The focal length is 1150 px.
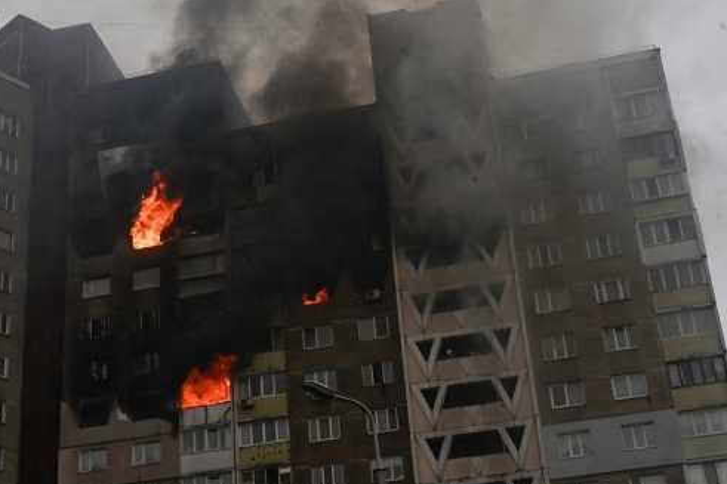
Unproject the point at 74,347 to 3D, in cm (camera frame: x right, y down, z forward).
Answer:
(-1984, 721, 7803)

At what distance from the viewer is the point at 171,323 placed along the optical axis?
77.2 m

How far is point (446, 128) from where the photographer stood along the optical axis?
255 feet

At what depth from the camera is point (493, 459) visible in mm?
68113

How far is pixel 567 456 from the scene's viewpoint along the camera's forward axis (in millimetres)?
67930

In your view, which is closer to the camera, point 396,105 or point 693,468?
point 693,468

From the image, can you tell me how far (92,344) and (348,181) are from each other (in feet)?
68.1

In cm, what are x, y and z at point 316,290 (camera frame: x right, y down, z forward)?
(-312, 322, 7575)

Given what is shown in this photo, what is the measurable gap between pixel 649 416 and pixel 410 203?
20288mm

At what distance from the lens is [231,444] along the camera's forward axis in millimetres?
72639

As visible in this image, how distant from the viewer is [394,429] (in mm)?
70276

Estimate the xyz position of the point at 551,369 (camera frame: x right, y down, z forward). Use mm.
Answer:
(11362, 7717, 70210)

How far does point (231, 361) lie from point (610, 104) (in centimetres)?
3008

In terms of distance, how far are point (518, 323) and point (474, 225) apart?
726 centimetres

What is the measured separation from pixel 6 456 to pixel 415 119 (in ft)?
116

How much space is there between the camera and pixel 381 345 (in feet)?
239

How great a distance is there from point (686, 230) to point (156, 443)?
3627cm

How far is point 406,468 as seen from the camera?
227 ft

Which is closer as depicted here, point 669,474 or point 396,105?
point 669,474

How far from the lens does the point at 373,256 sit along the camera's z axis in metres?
75.8
